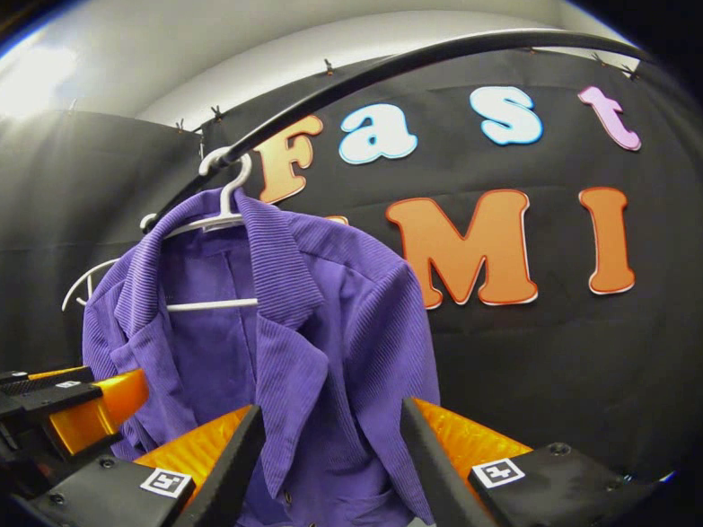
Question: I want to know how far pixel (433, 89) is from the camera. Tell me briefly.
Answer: The estimated depth of pixel (433, 89) from the camera is 73.1 centimeters.

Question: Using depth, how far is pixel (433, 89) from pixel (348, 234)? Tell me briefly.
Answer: Straight-line distance, pixel (433, 89) to pixel (348, 234): 77.9 centimeters.

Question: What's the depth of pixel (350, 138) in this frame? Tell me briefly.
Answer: The distance between the lens and pixel (350, 138) is 82.5 centimeters.

